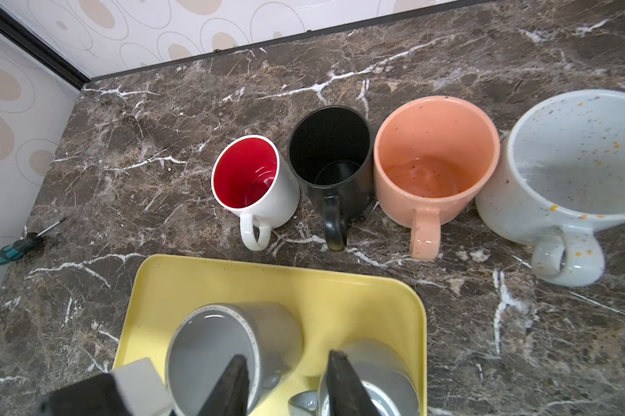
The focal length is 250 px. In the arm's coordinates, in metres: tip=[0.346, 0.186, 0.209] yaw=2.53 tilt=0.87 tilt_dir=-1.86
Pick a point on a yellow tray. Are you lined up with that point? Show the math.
Yellow tray: pixel (344, 306)
Where the gripper would land if lowered straight down: (349, 335)
Gap right in the image ≈ -0.002 m
Gap up in the image ≈ 0.028 m
Image right, in the arm's axes = (cos(yaw), sin(yaw)) = (cos(2.53), sin(2.53)) = (-0.819, 0.574)
Image up, in the arm's axes = (-sin(yaw), cos(yaw)) = (-0.574, -0.819)
Move = gap right · image right + gap up · image up = -0.002 · (-0.819, 0.574) + 0.028 · (-0.574, -0.819) = (-0.014, -0.024) m
Goal = tip + move = (0.346, 0.186) + (-0.014, -0.024) = (0.332, 0.162) m
Length of the move = √((-0.014)² + (-0.024)²) = 0.028 m
Lined up (within 0.02 m)? 0.028 ≥ 0.02, so no
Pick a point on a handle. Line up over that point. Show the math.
Handle: pixel (572, 241)
Where the gripper would land if lowered straight down: (349, 335)
Gap right in the image ≈ 0.158 m
Gap up in the image ≈ 0.060 m
Image right, in the arm's axes = (cos(yaw), sin(yaw)) = (cos(2.53), sin(2.53)) = (-0.819, 0.574)
Image up, in the arm's axes = (-sin(yaw), cos(yaw)) = (-0.574, -0.819)
Move = gap right · image right + gap up · image up = 0.158 · (-0.819, 0.574) + 0.060 · (-0.574, -0.819) = (-0.164, 0.042) m
Goal = tip + move = (0.346, 0.186) + (-0.164, 0.042) = (0.182, 0.228) m
Length of the move = √((-0.164)² + 0.042²) = 0.169 m
Lined up already (within 0.02 m)? 0.169 ≥ 0.02, so no
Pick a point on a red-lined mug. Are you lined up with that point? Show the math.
Red-lined mug: pixel (254, 186)
Where the gripper would land if lowered straight down: (349, 335)
Gap right in the image ≈ -0.107 m
Gap up in the image ≈ 0.174 m
Image right, in the arm's axes = (cos(yaw), sin(yaw)) = (cos(2.53), sin(2.53)) = (-0.819, 0.574)
Image up, in the arm's axes = (-sin(yaw), cos(yaw)) = (-0.574, -0.819)
Move = gap right · image right + gap up · image up = -0.107 · (-0.819, 0.574) + 0.174 · (-0.574, -0.819) = (-0.012, -0.204) m
Goal = tip + move = (0.346, 0.186) + (-0.012, -0.204) = (0.334, -0.018) m
Length of the move = √((-0.012)² + (-0.204)²) = 0.204 m
Lined up (within 0.02 m)? 0.204 ≥ 0.02, so no
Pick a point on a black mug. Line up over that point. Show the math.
Black mug: pixel (329, 142)
Where the gripper would land if lowered straight down: (349, 335)
Gap right in the image ≈ 0.000 m
Gap up in the image ≈ 0.193 m
Image right, in the arm's axes = (cos(yaw), sin(yaw)) = (cos(2.53), sin(2.53)) = (-0.819, 0.574)
Image up, in the arm's axes = (-sin(yaw), cos(yaw)) = (-0.574, -0.819)
Move = gap right · image right + gap up · image up = 0.000 · (-0.819, 0.574) + 0.193 · (-0.574, -0.819) = (-0.111, -0.158) m
Goal = tip + move = (0.346, 0.186) + (-0.111, -0.158) = (0.235, 0.028) m
Length of the move = √((-0.111)² + (-0.158)²) = 0.193 m
Lined up already (within 0.02 m)? 0.193 ≥ 0.02, so no
